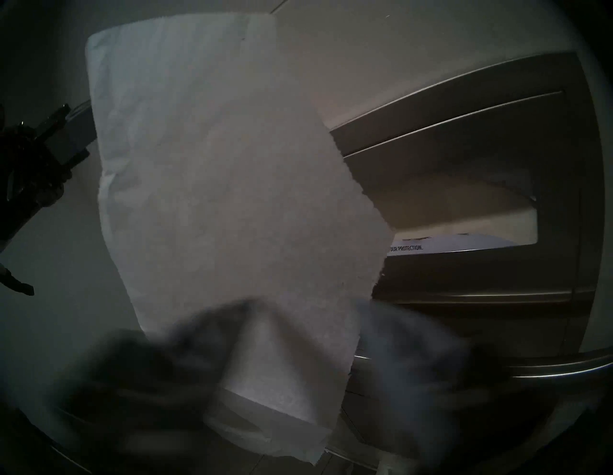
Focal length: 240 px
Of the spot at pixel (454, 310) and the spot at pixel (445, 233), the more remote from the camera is the spot at pixel (454, 310).
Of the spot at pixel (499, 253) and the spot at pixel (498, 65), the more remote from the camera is the spot at pixel (499, 253).
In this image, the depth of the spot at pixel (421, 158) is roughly 17.4cm.
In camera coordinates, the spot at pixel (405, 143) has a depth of 17.5cm.
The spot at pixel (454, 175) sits 19.0cm from the camera.
